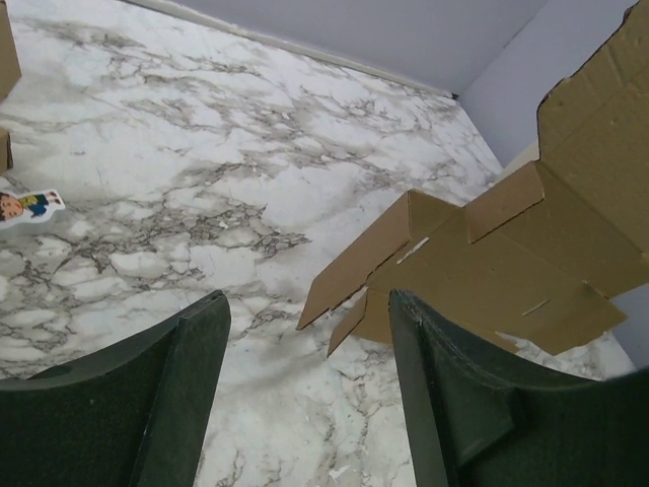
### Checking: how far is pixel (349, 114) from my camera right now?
About 0.586m.

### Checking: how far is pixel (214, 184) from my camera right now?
About 0.378m.

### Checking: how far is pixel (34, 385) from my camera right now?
About 0.060m.

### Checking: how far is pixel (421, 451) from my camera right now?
About 0.104m.

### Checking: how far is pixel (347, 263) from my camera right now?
About 0.238m.

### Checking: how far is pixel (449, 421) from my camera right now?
About 0.081m.

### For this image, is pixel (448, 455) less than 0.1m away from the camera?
yes

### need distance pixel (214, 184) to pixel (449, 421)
0.340m or so.

